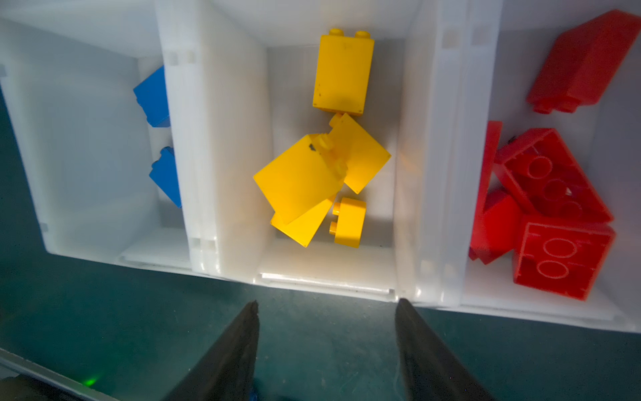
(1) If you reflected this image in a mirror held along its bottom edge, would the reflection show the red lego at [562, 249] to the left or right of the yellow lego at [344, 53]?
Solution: Right.
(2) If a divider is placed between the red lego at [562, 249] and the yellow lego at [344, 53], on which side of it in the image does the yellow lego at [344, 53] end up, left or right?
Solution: Left.
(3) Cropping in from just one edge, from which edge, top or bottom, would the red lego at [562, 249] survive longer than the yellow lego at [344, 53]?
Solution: Top.
